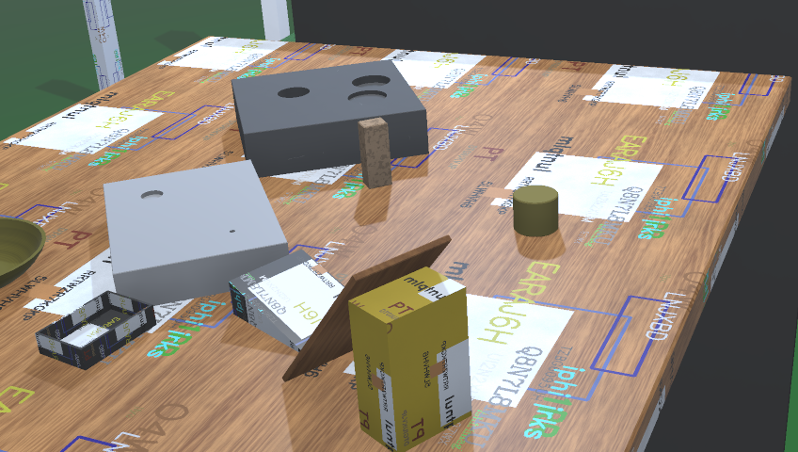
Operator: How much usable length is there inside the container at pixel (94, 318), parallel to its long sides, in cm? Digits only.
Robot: 6.2
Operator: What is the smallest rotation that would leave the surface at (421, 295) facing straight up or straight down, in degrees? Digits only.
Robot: 0
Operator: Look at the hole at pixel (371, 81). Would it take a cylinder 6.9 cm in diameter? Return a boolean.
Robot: False
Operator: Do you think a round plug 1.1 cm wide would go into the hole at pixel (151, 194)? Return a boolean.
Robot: True
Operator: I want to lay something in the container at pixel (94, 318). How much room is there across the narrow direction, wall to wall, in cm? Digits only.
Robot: 4.1
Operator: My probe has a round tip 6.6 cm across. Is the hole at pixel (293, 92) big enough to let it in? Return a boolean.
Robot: False
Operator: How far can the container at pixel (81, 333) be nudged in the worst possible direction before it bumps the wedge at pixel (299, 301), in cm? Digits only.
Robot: 5.3
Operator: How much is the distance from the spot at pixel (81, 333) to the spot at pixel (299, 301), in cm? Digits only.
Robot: 15.2
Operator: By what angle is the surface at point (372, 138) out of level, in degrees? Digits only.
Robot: 90
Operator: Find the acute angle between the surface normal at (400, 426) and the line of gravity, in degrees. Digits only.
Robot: 90
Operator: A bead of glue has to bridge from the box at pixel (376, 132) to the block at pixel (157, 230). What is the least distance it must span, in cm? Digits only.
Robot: 9.2
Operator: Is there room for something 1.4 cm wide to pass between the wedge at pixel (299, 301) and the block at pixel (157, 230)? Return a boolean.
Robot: False
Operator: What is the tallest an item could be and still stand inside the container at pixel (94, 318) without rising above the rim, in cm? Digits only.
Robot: 1.4
